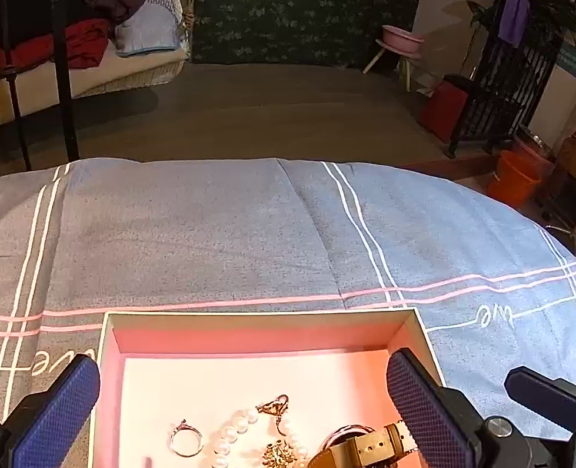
### Checking: how far is point (472, 374) from my camera right now?
0.256 metres

### camera to point (100, 199) distance pls
0.314 metres

### Checking: how far is point (351, 430) from my camera right now?
0.209 metres

